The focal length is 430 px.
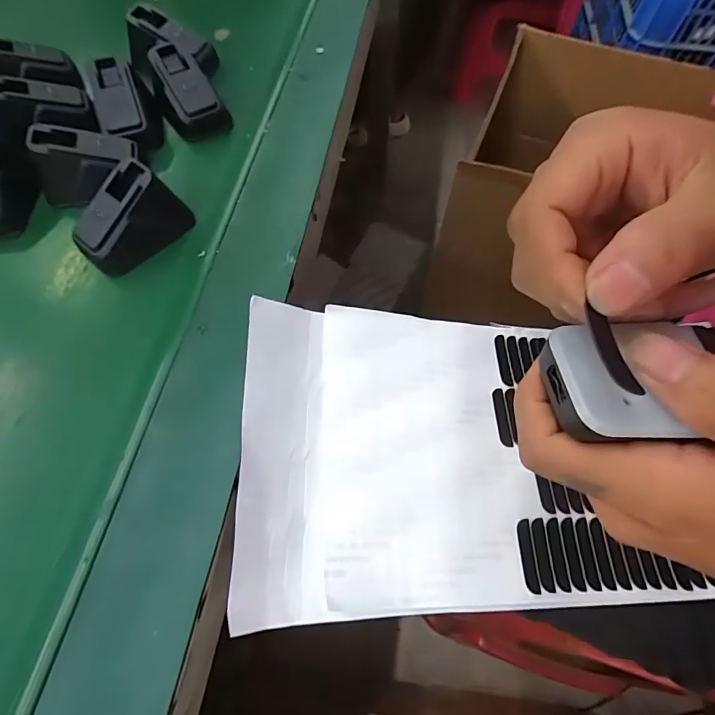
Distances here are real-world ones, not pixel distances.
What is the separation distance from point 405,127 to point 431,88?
0.14 meters

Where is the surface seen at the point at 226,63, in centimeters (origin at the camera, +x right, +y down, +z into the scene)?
(-11.9, -26.8, 38.5)

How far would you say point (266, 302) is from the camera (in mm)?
253

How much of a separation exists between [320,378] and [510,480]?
12.7 cm

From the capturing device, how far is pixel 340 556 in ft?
0.70

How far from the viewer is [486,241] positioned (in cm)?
64.2

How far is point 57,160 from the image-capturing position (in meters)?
0.28

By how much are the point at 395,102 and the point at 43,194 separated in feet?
4.25

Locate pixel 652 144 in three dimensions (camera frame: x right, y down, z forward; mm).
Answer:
(100, -72, 143)

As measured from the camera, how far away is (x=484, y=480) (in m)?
0.25

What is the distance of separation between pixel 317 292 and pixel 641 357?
100.3 cm

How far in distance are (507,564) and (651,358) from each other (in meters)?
0.15

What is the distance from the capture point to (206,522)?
213 millimetres

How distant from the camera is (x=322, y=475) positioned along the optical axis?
0.766ft

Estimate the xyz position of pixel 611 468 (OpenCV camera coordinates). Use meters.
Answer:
(0.084, 0.036, 0.141)

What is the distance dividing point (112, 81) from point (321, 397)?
29.4 cm

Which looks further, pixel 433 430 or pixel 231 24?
pixel 231 24

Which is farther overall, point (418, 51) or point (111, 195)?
point (418, 51)

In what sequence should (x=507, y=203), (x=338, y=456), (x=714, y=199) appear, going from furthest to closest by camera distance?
(x=507, y=203)
(x=338, y=456)
(x=714, y=199)

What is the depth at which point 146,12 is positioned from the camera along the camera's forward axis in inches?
13.89

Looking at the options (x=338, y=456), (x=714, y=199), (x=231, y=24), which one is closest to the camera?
(x=714, y=199)

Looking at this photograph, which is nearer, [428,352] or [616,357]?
[616,357]

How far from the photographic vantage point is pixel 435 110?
1.46 meters
